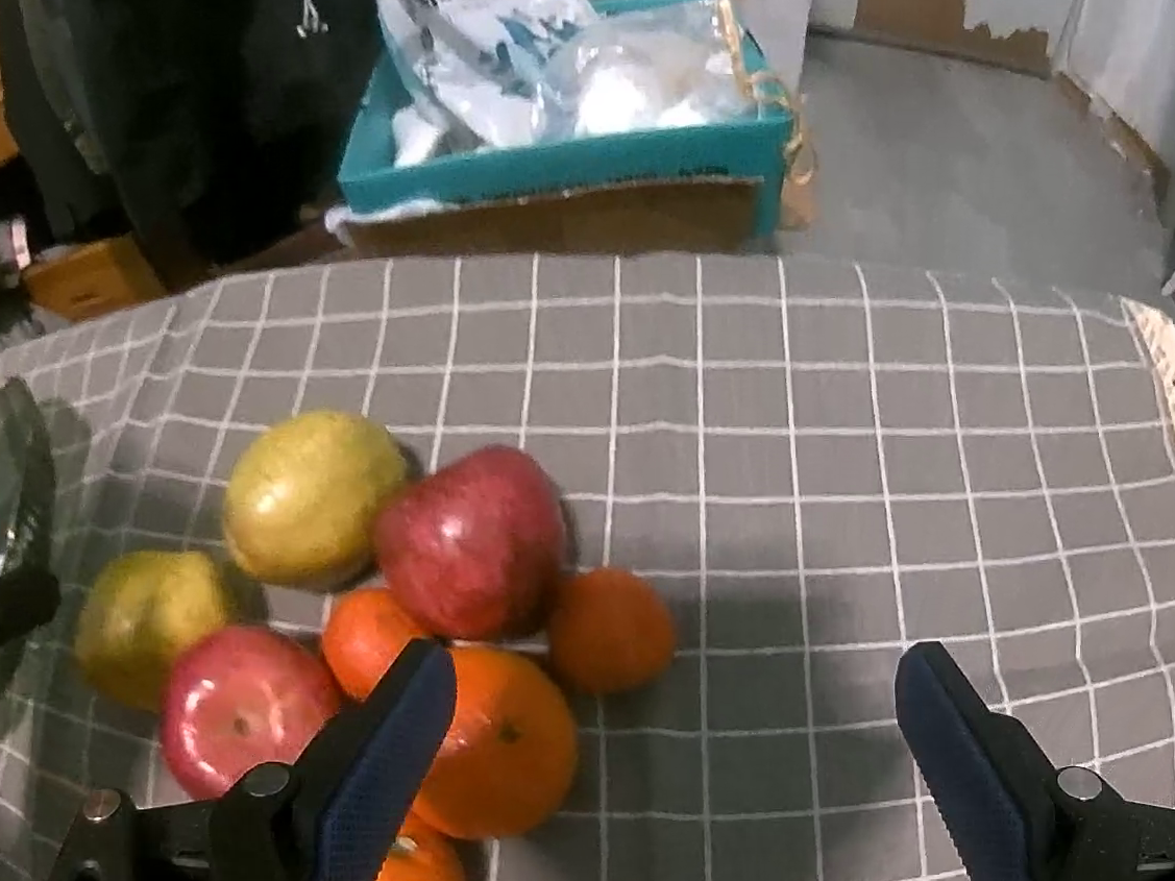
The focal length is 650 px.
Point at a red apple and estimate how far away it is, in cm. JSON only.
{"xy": [471, 547], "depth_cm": 19.4}
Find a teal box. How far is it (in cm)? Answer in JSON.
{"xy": [749, 148], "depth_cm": 44.0}
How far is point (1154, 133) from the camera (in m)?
1.06
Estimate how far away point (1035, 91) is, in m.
1.24
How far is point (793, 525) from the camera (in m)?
0.27
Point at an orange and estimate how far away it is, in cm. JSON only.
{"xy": [506, 764], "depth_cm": 17.5}
